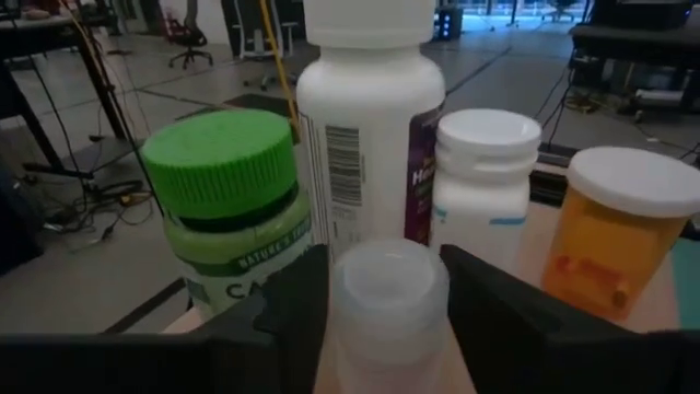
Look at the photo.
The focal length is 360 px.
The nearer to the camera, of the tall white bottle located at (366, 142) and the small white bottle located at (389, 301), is the small white bottle.
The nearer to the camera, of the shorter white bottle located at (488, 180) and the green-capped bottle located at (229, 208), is the green-capped bottle.
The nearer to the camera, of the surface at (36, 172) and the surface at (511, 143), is the surface at (511, 143).
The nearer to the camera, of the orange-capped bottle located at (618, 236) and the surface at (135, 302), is the orange-capped bottle located at (618, 236).
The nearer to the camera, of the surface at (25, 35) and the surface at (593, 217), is the surface at (593, 217).
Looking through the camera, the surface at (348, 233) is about 0.161 m away.
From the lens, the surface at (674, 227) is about 0.128 m away.
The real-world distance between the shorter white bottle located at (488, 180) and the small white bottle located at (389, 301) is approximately 0.068 m.
